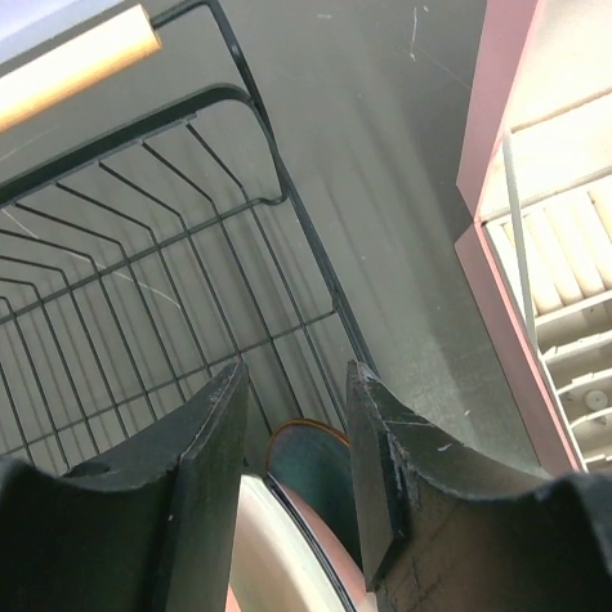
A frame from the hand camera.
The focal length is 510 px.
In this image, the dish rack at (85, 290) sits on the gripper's left.
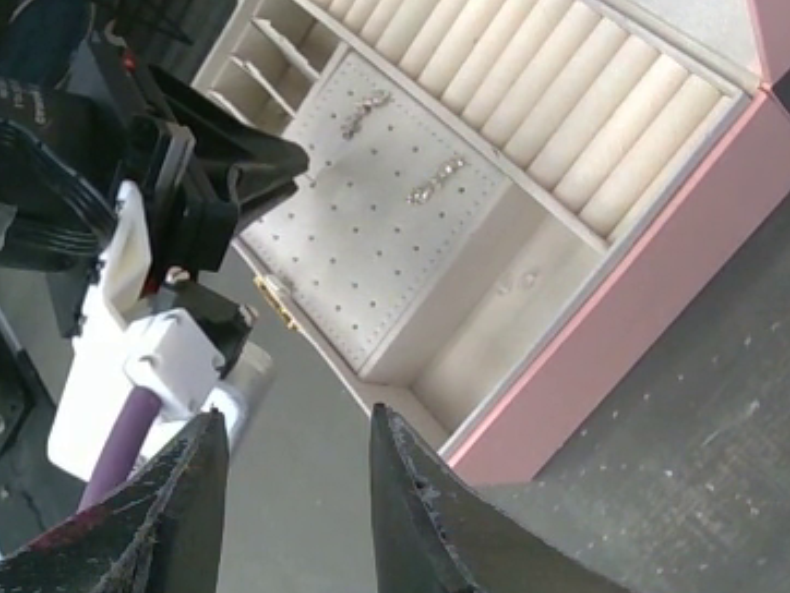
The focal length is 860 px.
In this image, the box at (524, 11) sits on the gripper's right.
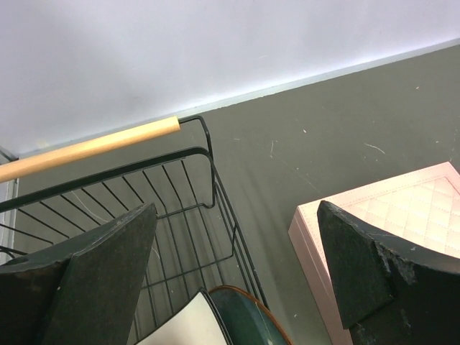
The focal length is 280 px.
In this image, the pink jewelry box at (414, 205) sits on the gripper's right.
